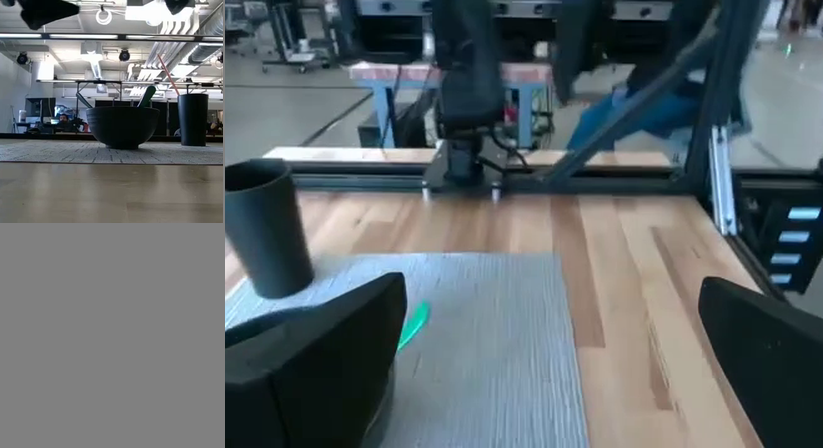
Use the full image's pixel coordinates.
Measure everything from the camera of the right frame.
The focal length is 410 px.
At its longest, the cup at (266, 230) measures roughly 14.4cm.
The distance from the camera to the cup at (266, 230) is 38.6cm.
